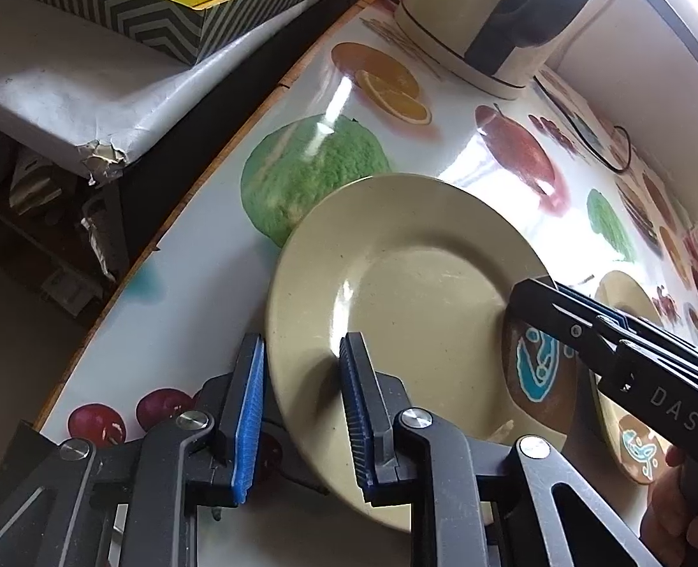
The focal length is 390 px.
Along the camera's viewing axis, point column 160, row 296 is 12 cm out.
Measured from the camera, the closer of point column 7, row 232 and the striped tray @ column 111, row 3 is the striped tray @ column 111, row 3.
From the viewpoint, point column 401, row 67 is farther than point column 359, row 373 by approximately 15 cm.
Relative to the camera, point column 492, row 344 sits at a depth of 16 cm.
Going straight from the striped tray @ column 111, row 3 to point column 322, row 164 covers 16 cm.
